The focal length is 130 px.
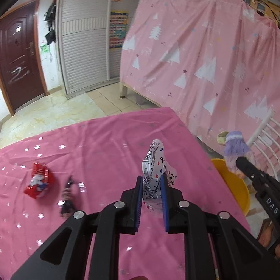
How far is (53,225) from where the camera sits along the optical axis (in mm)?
149

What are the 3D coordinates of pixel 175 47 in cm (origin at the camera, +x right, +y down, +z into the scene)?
(29.1, -83.8, 94.5)

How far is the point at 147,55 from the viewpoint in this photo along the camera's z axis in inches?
46.10

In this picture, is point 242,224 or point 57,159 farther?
point 57,159

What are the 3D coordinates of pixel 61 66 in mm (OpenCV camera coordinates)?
(-1144, -1051, 1429)

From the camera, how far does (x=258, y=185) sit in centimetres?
10.4

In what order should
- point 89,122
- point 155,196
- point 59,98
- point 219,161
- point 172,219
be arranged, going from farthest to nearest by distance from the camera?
point 59,98, point 219,161, point 89,122, point 155,196, point 172,219

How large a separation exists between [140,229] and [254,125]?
3.522 feet

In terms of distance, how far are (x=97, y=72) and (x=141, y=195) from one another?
2.244m

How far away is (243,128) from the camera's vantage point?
79.9cm

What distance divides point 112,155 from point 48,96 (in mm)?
2520

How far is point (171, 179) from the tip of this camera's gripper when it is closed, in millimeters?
26

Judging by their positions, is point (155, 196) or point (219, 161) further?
point (219, 161)

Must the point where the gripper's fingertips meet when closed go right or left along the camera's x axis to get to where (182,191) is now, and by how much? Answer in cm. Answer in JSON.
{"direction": "right", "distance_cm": 6.2}

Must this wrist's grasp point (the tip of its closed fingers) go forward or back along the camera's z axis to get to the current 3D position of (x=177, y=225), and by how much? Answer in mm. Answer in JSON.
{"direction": "back", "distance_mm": 69}

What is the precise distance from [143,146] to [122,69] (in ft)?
5.195

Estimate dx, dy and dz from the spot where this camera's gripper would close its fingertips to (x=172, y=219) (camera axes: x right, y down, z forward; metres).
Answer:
(0.007, 0.004, -0.064)

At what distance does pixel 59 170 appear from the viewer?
0.221 m

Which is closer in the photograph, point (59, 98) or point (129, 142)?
point (129, 142)

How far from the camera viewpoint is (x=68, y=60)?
1.427 meters

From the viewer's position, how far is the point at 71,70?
1562 mm

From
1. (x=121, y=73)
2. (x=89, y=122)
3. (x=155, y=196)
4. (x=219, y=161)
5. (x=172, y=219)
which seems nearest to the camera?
(x=172, y=219)

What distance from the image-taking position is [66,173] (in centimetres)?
21.9

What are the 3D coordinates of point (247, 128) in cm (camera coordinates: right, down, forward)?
(82.7, -10.1, 77.8)

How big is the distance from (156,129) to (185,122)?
35.01 inches

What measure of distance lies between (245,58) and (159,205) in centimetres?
108.5

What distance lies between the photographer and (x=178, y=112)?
1140 millimetres
